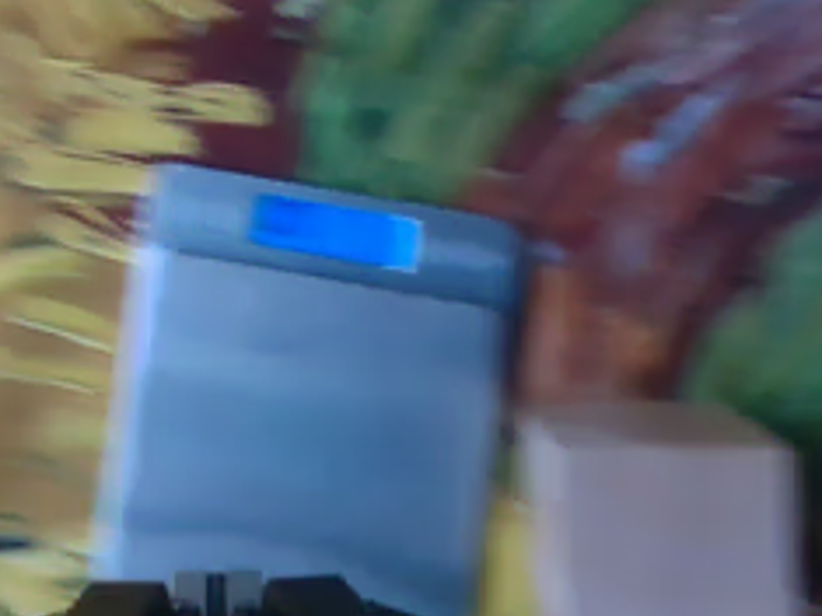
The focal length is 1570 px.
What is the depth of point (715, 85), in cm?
44.3
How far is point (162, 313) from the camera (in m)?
0.439
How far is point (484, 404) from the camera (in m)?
0.437
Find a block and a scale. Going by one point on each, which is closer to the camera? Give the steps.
Block: pixel (666, 481), depth ≈ 39.1 cm
Scale: pixel (316, 355), depth ≈ 43.7 cm
Comparison: 39.1 < 43.7
Closer to the camera: block
